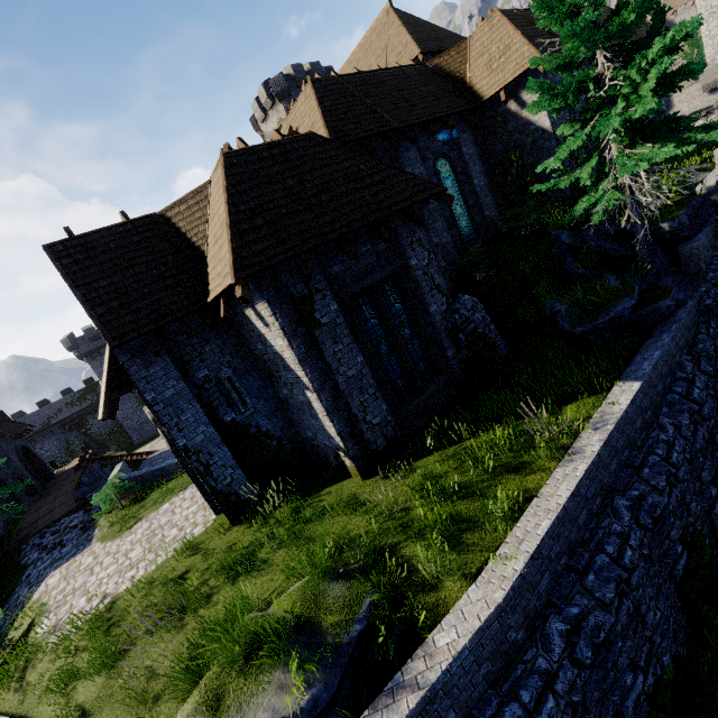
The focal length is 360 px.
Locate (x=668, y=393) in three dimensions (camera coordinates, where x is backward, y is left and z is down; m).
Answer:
(-8.98, -7.73, 0.86)

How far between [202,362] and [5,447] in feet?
87.9

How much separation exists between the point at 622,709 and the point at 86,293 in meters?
13.8

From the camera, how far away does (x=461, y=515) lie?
705 cm

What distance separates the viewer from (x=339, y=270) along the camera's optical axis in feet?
30.5

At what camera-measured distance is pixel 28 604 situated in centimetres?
1252

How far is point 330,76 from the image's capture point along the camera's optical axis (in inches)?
572

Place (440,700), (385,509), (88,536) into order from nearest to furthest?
(440,700), (385,509), (88,536)

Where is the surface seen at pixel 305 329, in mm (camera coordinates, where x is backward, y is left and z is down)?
(-8688, 1290, -719)

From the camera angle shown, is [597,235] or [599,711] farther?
[597,235]

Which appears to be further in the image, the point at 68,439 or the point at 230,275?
the point at 68,439

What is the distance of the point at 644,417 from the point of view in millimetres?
8258

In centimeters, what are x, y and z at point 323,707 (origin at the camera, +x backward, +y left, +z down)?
(-482, 47, 467)

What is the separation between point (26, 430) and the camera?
2944 cm

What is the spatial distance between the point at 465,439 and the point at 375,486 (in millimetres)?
2589

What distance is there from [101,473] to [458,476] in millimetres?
27474

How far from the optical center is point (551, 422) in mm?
8320

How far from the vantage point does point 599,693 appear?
5469 mm

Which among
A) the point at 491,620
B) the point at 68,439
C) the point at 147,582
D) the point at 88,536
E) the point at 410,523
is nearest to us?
the point at 491,620

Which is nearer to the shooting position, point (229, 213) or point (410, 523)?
point (410, 523)

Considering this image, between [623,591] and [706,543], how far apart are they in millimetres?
3445

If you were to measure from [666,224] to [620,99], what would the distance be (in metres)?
4.01

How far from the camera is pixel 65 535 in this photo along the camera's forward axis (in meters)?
16.5
